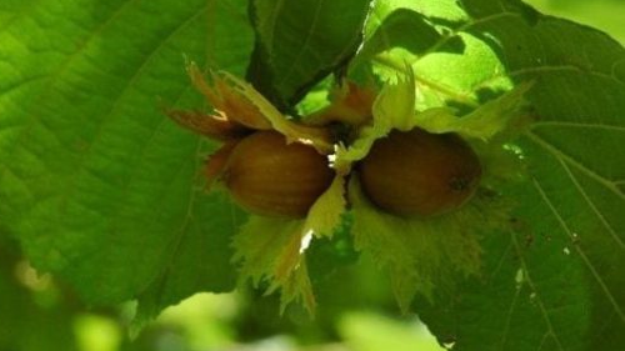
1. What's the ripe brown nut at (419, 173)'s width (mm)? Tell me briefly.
Approximately 13 mm.
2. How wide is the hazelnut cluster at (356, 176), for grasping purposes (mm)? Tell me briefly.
About 42 mm across.
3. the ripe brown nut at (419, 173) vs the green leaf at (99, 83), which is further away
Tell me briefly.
The green leaf is deeper.
